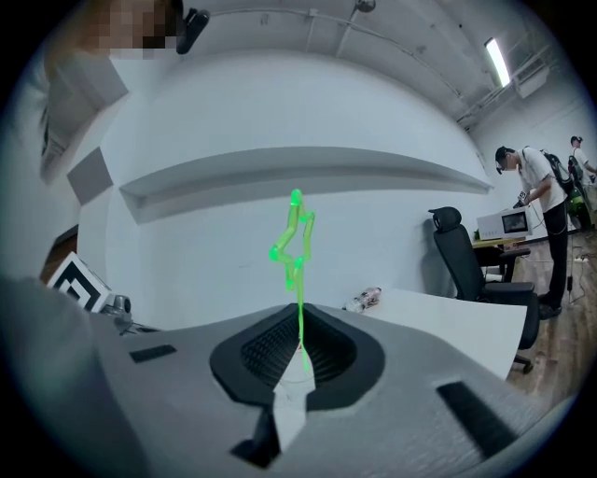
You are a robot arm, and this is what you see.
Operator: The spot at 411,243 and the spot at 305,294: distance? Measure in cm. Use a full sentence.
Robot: The distance from the spot at 411,243 to the spot at 305,294 is 73.9 cm.
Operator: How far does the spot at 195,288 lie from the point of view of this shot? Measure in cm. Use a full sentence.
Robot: The spot at 195,288 sits 51.4 cm from the camera.
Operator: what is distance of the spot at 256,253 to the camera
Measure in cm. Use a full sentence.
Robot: Looking through the camera, the spot at 256,253 is about 59.0 cm away.
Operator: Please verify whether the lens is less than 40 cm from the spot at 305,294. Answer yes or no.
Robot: No
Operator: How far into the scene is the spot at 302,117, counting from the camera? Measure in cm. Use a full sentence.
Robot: The z-distance from the camera to the spot at 302,117 is 58.8 cm.
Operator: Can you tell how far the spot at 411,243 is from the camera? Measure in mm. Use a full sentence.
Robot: The spot at 411,243 lies at roughly 761 mm from the camera.
